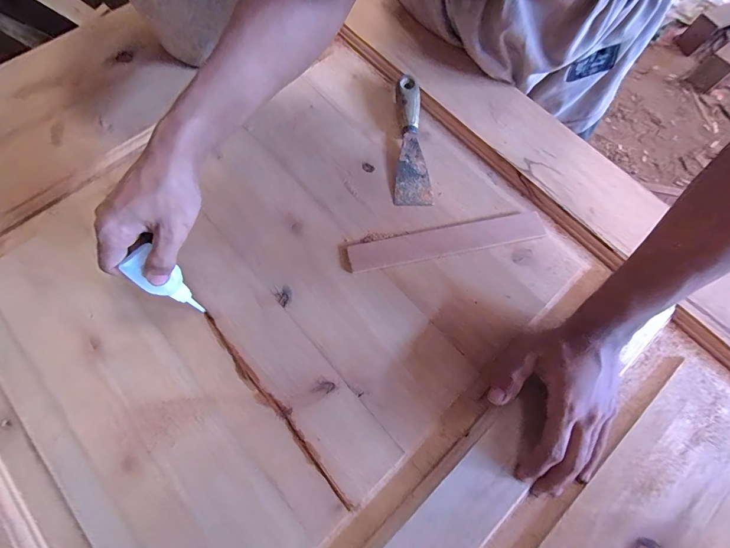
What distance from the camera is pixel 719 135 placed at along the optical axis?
1551 millimetres

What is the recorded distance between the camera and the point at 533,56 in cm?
40.8

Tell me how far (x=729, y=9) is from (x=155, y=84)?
9.154ft

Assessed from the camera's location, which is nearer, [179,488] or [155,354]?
[179,488]

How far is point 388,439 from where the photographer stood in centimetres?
32.8

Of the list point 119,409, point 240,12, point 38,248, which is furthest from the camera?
point 38,248

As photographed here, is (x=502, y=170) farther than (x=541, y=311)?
Yes

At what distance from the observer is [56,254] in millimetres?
376

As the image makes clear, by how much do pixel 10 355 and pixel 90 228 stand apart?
0.15 metres

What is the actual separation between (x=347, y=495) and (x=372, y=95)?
18.77 inches

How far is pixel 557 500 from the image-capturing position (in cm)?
31.6

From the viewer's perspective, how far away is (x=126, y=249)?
29.8cm

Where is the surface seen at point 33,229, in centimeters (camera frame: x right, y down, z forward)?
(-38.1, -5.1, 38.7)

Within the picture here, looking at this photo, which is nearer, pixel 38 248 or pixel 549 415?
pixel 549 415

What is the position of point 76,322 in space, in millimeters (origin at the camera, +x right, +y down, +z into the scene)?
(-302, 51, 353)

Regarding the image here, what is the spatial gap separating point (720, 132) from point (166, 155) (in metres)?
2.29

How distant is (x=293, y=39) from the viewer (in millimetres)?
311

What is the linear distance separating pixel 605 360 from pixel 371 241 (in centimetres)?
25.6

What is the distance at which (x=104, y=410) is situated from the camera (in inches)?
12.98

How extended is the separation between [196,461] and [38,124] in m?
0.45

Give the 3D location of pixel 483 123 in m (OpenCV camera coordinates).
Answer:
(0.157, -0.199, 0.445)

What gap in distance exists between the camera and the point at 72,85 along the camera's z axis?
44.0 cm

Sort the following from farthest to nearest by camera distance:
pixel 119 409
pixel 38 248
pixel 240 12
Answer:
pixel 38 248, pixel 119 409, pixel 240 12
